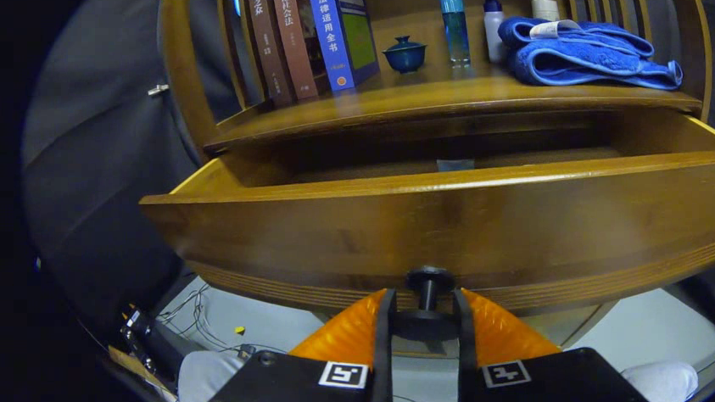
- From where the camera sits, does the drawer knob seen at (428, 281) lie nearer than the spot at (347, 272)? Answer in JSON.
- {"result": true}
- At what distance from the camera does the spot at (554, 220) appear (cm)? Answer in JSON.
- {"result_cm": 9.8}
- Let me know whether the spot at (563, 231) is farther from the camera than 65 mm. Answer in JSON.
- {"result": true}
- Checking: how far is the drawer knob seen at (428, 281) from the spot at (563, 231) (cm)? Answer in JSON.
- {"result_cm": 7.4}
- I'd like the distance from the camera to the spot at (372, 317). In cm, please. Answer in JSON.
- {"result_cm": 11.2}
